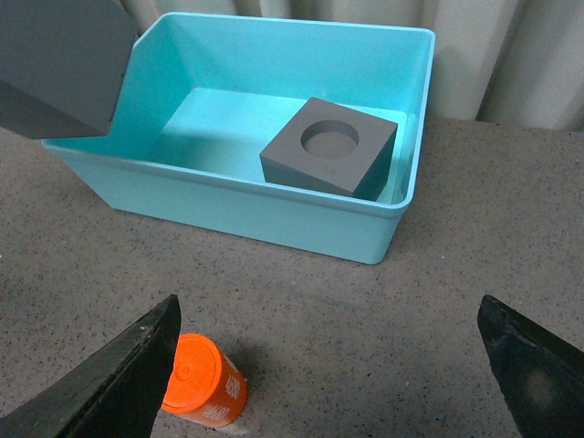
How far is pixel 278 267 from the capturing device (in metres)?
0.338

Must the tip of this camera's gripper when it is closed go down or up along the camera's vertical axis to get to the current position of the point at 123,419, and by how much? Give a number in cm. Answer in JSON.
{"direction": "down", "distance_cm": 1.7}

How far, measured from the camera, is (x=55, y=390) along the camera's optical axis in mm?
64

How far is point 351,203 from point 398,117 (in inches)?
9.43

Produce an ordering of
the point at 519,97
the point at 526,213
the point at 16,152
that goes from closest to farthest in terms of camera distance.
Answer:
the point at 526,213 < the point at 519,97 < the point at 16,152

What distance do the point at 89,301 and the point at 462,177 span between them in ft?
1.280

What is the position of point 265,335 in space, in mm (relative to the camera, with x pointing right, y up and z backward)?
(-23, -93, -302)

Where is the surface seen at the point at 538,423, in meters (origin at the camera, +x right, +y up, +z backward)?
(0.054, -0.044, -0.079)

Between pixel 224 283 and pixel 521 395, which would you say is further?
pixel 224 283

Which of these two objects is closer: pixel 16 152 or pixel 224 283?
pixel 224 283

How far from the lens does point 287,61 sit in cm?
43.7

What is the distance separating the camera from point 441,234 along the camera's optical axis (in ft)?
1.126

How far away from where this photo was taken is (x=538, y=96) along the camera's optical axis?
40.2 cm

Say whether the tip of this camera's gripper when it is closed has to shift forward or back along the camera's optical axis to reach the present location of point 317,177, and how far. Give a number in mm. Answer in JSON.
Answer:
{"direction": "forward", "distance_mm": 189}

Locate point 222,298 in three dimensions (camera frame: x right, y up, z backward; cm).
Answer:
(-6.3, -6.7, -32.5)

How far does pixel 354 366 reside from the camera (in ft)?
0.924

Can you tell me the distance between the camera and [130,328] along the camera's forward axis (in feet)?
0.269

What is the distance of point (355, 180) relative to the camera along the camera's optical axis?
0.939ft

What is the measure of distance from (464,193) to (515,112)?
153 millimetres

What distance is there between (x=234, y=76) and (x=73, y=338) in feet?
1.168

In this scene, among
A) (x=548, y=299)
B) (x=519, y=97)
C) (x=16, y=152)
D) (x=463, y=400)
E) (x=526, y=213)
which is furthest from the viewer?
(x=16, y=152)

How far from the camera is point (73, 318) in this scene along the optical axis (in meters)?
0.328

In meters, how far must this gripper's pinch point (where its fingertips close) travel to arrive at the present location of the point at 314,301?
0.220

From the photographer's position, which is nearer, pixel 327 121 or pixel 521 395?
pixel 521 395

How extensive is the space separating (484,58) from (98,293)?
44.8 cm

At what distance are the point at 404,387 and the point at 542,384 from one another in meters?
0.214

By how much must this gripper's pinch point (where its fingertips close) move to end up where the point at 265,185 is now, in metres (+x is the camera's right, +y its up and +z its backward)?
(-0.028, 0.050, -0.162)
